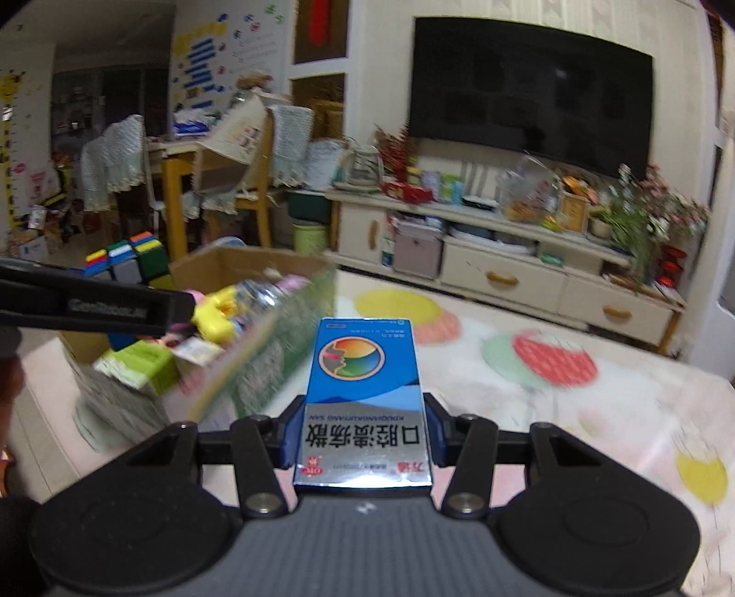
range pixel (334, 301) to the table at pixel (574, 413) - 13 inches
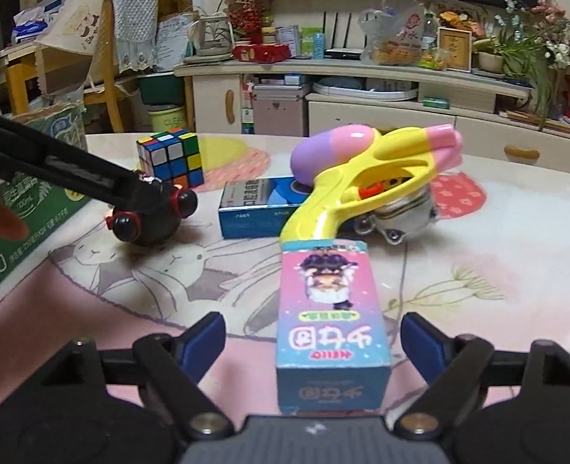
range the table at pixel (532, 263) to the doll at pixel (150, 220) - 11 inches
